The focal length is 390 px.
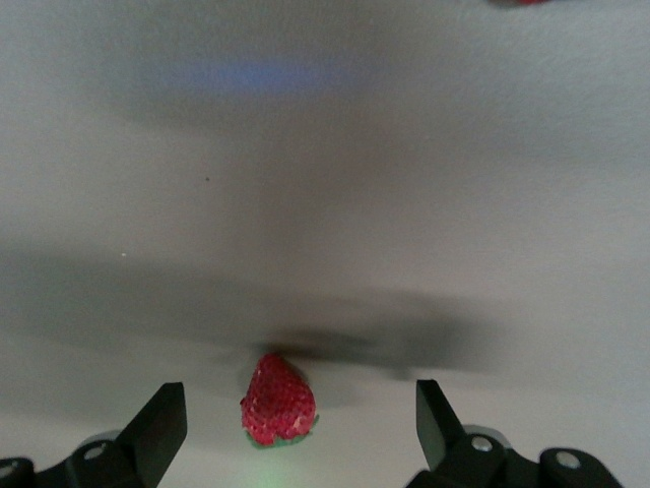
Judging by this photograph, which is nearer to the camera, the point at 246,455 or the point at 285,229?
the point at 285,229

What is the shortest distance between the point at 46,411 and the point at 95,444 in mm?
144

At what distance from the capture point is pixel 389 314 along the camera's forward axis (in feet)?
0.495

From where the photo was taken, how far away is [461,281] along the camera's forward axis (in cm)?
13.9

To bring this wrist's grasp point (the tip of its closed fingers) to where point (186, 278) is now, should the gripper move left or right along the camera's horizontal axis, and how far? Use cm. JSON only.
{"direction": "left", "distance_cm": 4.4}

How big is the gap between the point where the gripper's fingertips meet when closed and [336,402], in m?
0.028

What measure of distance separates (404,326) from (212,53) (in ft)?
0.374

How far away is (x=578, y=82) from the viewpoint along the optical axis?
0.101m

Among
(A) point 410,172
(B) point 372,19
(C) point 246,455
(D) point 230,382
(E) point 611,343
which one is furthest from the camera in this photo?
(C) point 246,455

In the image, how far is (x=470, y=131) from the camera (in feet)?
0.364

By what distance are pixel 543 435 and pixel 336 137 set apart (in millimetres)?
167

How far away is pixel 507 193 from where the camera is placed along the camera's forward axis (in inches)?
4.70

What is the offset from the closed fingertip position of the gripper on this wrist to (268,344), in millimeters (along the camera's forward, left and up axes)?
(4, 14, 18)

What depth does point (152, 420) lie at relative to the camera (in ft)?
0.402

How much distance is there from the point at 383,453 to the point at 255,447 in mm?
69

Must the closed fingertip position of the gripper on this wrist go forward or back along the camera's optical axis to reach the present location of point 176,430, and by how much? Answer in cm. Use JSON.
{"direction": "back", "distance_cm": 2.3}

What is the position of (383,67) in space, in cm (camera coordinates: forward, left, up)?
(10.4, -1.5, 4.7)

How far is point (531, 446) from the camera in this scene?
0.186 metres

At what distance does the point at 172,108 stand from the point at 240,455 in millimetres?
189

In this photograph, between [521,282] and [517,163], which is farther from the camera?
[521,282]

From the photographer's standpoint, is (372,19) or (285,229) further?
(285,229)

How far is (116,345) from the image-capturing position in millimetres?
177

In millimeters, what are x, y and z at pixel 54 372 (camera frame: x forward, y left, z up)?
(193, 136, -63)

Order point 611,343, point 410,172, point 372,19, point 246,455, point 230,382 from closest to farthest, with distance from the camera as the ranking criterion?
point 372,19, point 410,172, point 611,343, point 230,382, point 246,455

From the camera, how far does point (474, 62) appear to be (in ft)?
0.332

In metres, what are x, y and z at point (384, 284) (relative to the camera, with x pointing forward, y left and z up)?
(0.143, -0.021, -0.014)

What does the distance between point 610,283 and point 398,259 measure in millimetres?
72
